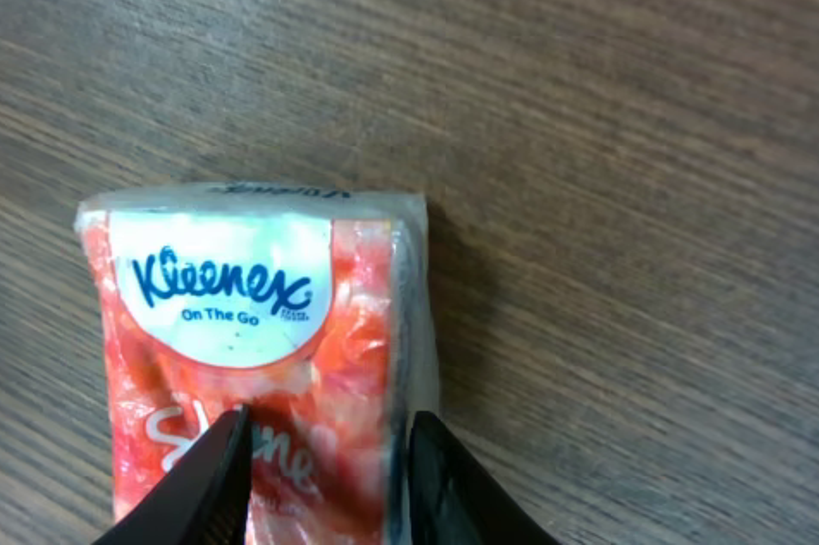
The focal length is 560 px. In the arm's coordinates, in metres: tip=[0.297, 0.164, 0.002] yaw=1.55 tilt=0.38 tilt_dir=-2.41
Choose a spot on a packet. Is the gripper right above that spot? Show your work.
Packet: pixel (260, 277)
Where the gripper would land: (328, 438)
Offset right in the image ≈ -0.008 m
Offset up in the image ≈ 0.030 m
Image right, in the arm's axes = (cos(yaw), sin(yaw)) = (cos(1.55), sin(1.55)) = (0.021, 1.000)
Image up, in the arm's axes = (-sin(yaw), cos(yaw)) = (-1.000, 0.021)
Move = offset right · image right + offset up · image up = -0.008 · (0.021, 1.000) + 0.030 · (-1.000, 0.021) = (-0.030, -0.007) m
Target = tip + move = (0.297, 0.164) + (-0.030, -0.007) = (0.267, 0.157) m
Distance to move = √((-0.030)² + (-0.007)²) = 0.031 m
Lined up (within 0.02 m)? 0.031 ≥ 0.02, so no
